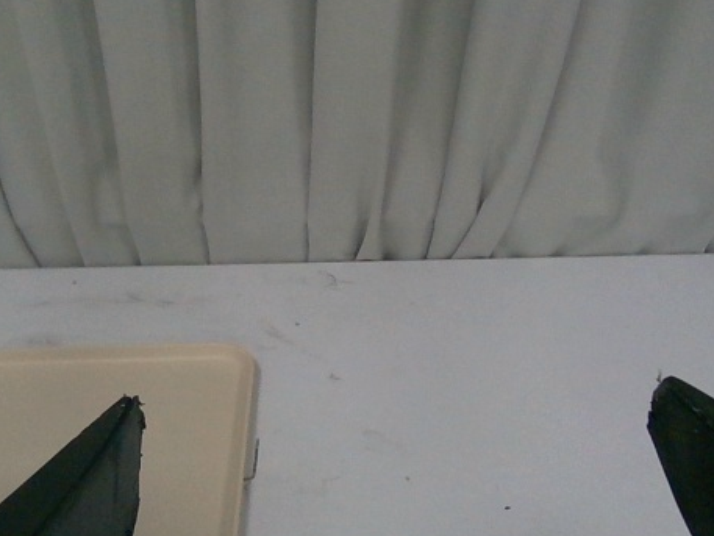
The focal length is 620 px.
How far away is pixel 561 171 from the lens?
1.914 ft

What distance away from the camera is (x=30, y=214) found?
1.913 ft

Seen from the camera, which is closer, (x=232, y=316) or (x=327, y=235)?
(x=232, y=316)

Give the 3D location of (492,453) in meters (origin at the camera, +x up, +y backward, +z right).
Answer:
(-0.128, -0.436, 0.093)

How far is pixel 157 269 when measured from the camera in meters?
0.630

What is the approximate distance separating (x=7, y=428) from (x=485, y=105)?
0.451 metres

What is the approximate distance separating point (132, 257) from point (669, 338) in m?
0.510

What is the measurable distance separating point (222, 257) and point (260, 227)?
2.23 inches

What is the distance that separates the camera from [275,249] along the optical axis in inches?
24.70

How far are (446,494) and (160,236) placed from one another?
1.204 feet

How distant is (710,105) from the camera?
54.9 cm

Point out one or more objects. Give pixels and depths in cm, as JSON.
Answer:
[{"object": "plate", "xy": [10, 458], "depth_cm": 41.4}]

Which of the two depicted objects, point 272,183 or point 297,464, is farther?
point 272,183

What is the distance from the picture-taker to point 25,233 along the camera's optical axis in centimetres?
59.7

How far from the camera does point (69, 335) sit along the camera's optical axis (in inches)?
21.04

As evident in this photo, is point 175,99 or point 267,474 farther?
point 175,99

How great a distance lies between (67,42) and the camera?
0.480 metres

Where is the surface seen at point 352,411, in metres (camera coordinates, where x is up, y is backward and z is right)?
(-0.107, -0.466, -0.004)
